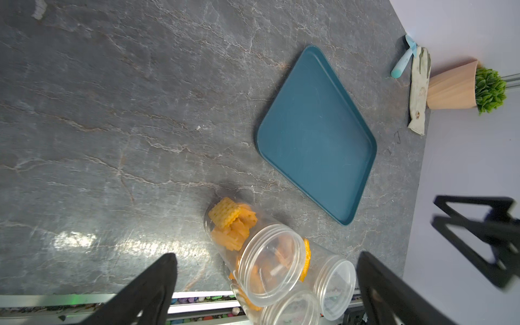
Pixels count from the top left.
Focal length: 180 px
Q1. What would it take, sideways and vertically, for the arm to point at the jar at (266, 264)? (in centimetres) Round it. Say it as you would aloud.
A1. Right zero centimetres and down five centimetres.

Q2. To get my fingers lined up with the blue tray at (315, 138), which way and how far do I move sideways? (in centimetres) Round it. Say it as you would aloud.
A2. Right ten centimetres.

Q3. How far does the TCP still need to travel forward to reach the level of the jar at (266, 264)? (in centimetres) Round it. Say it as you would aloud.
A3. Four centimetres.

